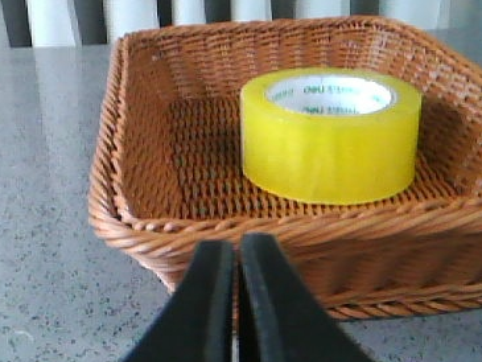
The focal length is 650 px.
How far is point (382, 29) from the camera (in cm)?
55.3
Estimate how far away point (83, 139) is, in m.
0.498
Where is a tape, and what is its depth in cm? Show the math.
Position in the image: (328, 132)
Endpoints: (242, 136), (416, 136)
Size in the image = 416 - 242 = 174 px
Real size ≈ 10.4 cm
Depth = focal length * real size / size in the image = 650 * 10.4 / 174 = 38.9 cm
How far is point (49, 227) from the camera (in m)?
0.375
